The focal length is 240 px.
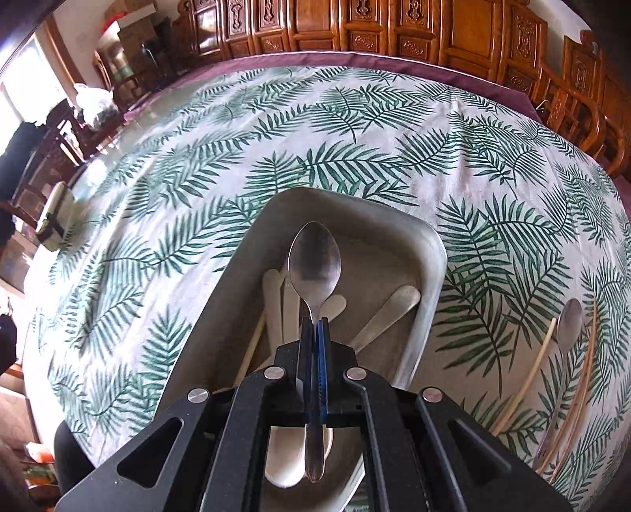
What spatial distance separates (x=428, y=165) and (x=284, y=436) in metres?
0.283

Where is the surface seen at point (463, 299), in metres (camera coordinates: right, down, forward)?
(0.119, 0.027, 0.166)

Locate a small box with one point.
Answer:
(55,220)

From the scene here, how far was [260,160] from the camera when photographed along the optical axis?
0.874ft

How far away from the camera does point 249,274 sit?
0.166m

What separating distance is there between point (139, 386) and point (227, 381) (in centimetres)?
10.6

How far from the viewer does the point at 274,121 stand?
30.7 centimetres

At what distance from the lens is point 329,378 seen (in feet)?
0.258

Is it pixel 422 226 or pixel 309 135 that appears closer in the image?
pixel 422 226

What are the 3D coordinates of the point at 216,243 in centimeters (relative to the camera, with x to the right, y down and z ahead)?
(-9.4, -2.2, 22.1)

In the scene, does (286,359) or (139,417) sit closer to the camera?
(286,359)

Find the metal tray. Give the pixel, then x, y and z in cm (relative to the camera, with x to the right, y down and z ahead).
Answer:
[429,244], at (7.3, -1.3, 14.0)

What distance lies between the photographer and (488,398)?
0.422 feet

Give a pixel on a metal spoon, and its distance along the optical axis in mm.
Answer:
(314, 264), 135 mm

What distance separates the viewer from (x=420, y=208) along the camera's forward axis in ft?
0.682

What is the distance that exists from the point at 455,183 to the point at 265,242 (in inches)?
8.00

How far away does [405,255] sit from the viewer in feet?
0.561

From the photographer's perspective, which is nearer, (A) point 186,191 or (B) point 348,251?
(B) point 348,251

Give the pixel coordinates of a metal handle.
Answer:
[390, 310]

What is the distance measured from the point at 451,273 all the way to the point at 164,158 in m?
0.429

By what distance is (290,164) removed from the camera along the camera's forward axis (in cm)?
25.5
